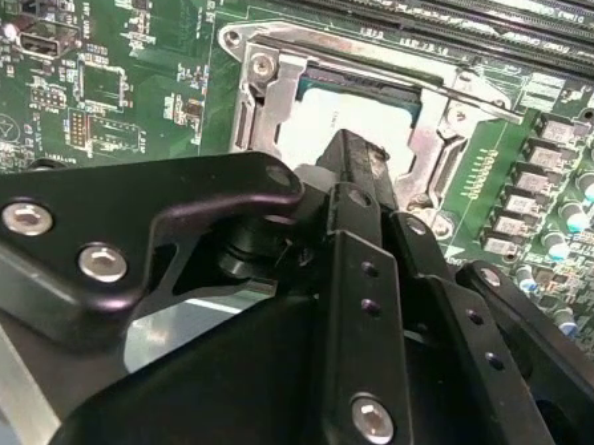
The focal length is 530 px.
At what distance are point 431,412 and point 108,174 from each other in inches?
2.46

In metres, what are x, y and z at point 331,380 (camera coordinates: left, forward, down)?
(-0.004, 0.066, 0.020)

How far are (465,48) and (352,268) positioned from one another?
0.113 meters

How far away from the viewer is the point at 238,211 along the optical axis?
100 millimetres

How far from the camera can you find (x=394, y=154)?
18.9 centimetres

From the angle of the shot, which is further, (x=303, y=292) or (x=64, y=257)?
(x=303, y=292)

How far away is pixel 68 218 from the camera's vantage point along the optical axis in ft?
0.246

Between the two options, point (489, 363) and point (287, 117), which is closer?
point (489, 363)

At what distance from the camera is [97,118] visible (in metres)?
0.204

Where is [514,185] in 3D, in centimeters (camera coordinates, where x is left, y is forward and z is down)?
(-8.2, 19.3, -1.4)

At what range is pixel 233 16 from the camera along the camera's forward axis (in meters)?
0.174

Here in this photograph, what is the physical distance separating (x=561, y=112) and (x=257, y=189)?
0.131 meters

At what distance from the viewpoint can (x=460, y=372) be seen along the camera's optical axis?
0.082 m

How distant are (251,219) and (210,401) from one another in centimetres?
4.5

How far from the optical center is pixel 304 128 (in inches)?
7.37

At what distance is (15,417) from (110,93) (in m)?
0.151

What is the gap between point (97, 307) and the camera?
67 millimetres

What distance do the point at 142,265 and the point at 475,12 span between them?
0.452ft

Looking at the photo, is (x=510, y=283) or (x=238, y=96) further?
(x=238, y=96)

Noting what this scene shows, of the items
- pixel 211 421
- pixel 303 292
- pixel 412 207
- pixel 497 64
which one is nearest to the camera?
pixel 211 421

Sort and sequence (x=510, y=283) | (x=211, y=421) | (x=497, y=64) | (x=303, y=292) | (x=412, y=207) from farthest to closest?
(x=412, y=207) > (x=497, y=64) > (x=510, y=283) > (x=303, y=292) > (x=211, y=421)

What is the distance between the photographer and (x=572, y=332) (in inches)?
9.16

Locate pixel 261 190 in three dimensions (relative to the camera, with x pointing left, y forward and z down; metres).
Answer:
(0.007, 0.103, -0.006)
